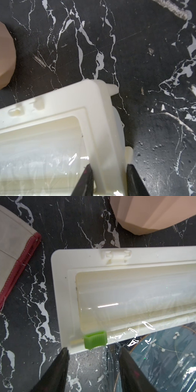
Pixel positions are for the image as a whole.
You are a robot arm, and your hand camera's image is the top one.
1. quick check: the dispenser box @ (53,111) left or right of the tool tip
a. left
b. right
a
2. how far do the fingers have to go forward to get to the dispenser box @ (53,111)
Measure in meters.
0.010 m
